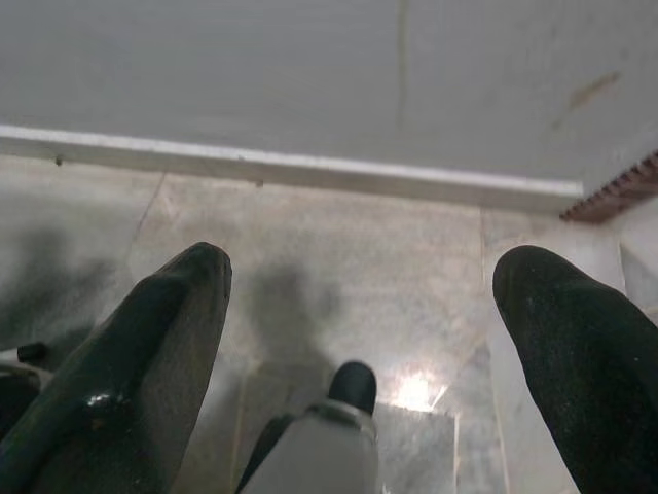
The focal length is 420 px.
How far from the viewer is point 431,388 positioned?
621mm

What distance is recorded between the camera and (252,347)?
0.657m

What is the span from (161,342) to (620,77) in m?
0.472

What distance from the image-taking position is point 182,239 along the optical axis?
71.0cm

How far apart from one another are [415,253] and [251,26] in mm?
413

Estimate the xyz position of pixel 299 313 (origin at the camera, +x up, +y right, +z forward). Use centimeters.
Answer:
(-11.1, -4.4, 66.3)

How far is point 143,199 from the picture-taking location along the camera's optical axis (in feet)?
2.408

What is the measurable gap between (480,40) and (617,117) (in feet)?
0.623

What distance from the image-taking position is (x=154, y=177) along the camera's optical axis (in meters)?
0.740

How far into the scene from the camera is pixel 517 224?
0.665 metres

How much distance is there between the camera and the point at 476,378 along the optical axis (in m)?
0.617

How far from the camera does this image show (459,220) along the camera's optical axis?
0.674 m

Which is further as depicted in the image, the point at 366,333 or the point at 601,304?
the point at 366,333

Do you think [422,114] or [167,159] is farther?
[167,159]

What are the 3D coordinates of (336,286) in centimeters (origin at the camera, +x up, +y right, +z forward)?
(-6.9, 1.4, 66.8)

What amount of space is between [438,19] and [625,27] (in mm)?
149

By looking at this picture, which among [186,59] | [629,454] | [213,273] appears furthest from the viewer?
[186,59]

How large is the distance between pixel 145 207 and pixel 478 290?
576 millimetres

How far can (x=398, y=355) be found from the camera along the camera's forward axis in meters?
0.636

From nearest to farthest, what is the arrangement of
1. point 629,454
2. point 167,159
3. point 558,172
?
point 629,454, point 558,172, point 167,159

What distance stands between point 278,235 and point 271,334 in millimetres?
162

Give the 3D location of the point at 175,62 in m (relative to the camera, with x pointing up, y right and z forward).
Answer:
(0.200, -0.169, 0.460)

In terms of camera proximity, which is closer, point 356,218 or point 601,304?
point 601,304
